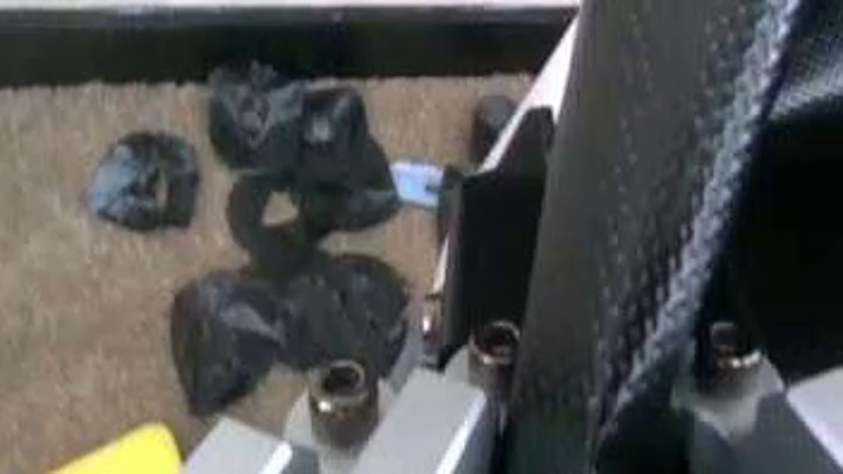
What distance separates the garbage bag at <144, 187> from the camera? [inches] 19 in
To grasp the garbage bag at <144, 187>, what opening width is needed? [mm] 61 mm
